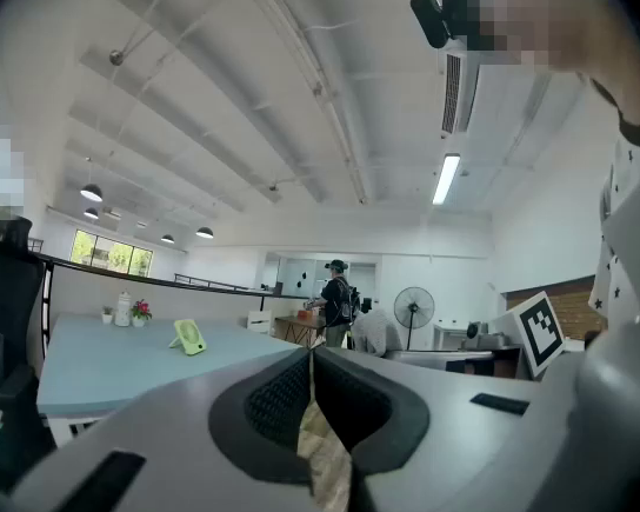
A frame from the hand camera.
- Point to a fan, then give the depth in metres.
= (187, 338), 0.6 metres
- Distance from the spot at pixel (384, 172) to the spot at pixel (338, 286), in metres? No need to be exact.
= 2.5
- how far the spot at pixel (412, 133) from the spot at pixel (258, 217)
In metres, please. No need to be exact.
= 4.6
